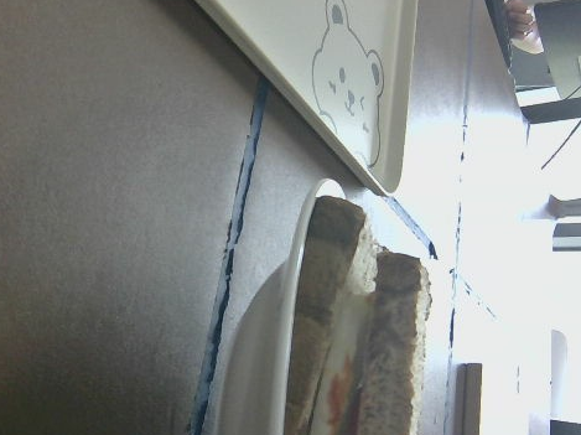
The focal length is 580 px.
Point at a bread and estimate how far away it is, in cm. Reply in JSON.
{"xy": [394, 387], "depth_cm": 17.3}
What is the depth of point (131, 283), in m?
0.215
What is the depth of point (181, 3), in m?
0.246
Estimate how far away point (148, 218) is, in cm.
22.4
